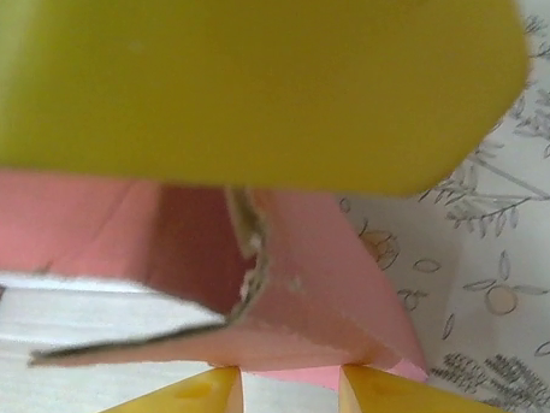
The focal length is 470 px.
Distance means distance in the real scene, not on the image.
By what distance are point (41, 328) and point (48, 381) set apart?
2.6cm

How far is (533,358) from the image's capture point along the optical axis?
138 mm

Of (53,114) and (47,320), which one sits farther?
(47,320)

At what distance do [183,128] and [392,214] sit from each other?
15.5cm

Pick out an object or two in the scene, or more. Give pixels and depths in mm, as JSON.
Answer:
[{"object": "big blurred yellow block", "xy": [220, 54], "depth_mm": 26}]

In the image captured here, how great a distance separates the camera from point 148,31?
0.080ft

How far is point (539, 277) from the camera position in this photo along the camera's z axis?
0.146m

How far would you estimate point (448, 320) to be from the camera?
0.152 m

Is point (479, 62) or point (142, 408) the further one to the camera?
point (142, 408)

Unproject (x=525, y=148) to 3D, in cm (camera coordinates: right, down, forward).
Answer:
(9.0, -2.1, 16.6)

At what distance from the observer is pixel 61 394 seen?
198 mm

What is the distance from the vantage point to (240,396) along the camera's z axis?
0.294ft

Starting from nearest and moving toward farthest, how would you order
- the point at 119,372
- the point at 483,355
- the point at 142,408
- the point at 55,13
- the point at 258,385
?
1. the point at 55,13
2. the point at 142,408
3. the point at 483,355
4. the point at 258,385
5. the point at 119,372

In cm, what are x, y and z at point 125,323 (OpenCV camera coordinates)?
(-6.3, 5.0, 20.0)

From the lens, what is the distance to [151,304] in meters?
0.199

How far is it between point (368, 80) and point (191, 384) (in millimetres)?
68

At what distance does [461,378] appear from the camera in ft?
0.469

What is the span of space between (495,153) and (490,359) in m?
0.073
